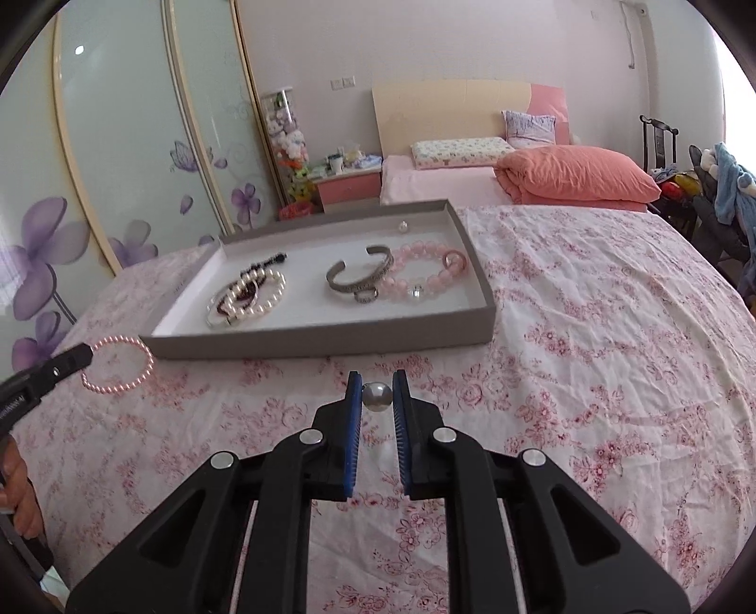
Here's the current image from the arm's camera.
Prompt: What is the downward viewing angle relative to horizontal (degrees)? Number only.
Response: 40

